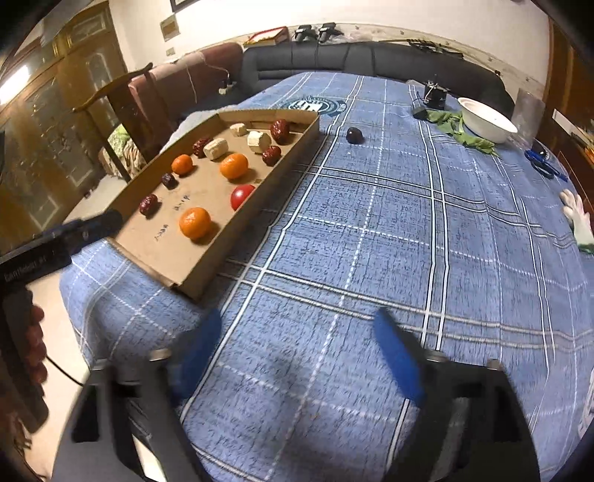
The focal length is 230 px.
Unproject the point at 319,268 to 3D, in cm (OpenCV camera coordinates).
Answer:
(2.0, 1.7, 18.6)

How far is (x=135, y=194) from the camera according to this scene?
26.0 cm

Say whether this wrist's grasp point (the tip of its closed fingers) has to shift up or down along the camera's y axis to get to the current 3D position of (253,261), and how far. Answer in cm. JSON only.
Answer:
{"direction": "up", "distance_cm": 2.4}

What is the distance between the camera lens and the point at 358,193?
23.4 cm

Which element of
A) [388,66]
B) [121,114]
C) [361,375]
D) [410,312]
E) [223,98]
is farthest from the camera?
[223,98]

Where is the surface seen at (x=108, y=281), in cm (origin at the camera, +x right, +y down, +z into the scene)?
(-20.9, 3.9, 19.1)

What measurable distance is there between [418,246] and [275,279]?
0.131 meters

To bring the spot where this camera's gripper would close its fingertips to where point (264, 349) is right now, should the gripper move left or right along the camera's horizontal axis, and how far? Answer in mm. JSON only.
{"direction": "left", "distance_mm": 23}

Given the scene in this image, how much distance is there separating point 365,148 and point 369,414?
0.304m

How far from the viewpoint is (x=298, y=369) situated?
14.0cm

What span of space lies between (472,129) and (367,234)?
0.382 meters

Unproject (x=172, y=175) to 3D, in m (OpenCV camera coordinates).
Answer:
(-0.171, -0.100, 0.275)

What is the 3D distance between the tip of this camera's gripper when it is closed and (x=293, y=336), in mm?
37

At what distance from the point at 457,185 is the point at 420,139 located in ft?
0.381

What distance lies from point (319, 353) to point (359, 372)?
0.031 metres

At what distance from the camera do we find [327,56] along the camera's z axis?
97.7 centimetres

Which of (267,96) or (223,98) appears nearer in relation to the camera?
(267,96)

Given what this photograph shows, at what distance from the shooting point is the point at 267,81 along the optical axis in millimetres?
1222

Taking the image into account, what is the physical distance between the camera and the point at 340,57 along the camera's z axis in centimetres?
95.3

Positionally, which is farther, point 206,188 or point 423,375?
point 206,188

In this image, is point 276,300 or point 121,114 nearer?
point 276,300

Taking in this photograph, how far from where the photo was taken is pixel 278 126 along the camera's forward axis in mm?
295

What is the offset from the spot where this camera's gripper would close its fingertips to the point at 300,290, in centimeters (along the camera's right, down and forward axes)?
(0.3, -0.3, 4.7)

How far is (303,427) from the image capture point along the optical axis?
0.113 meters

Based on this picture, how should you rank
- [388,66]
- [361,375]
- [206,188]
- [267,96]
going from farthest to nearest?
[388,66] > [267,96] > [206,188] > [361,375]

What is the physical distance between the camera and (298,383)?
133mm

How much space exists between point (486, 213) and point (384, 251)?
0.158 metres
